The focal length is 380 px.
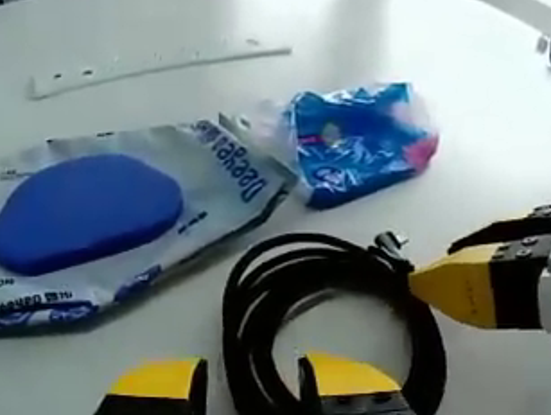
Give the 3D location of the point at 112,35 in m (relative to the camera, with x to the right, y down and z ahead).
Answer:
(-0.208, -0.224, 0.424)

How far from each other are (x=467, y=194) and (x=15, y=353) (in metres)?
0.304

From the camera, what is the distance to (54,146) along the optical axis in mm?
219

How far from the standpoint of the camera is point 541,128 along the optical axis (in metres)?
0.397

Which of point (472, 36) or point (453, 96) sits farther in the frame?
point (472, 36)

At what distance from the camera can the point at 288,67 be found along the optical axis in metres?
0.388

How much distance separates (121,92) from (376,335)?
11.24 inches

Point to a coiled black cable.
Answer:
[334, 297]

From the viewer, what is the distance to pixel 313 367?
0.330 feet

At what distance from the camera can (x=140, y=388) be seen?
8.7cm

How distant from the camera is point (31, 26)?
459mm

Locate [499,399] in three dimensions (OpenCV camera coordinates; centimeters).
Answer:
(11.5, 9.5, 14.9)

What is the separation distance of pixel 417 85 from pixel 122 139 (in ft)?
1.094

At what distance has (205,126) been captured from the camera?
25.1 cm

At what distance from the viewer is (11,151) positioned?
0.770 feet

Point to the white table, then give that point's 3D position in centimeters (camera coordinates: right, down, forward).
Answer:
[169,9], at (-16.2, -31.3, 52.8)

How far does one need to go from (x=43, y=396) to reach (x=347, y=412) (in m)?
0.126

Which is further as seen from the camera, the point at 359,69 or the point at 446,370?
the point at 359,69

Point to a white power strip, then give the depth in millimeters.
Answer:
[160, 67], 356 millimeters

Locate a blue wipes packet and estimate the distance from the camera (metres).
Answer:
[358,141], 0.272 metres

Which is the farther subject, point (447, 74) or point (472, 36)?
point (472, 36)
